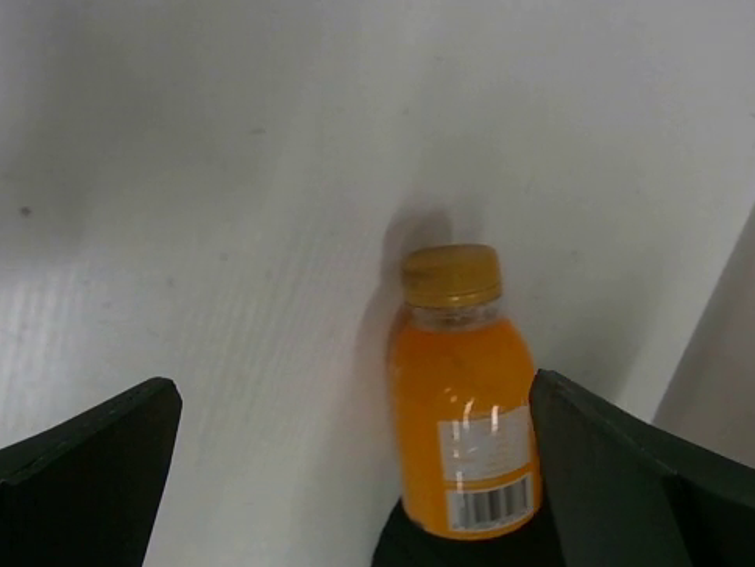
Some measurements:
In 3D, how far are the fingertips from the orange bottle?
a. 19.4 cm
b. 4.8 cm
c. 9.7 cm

c

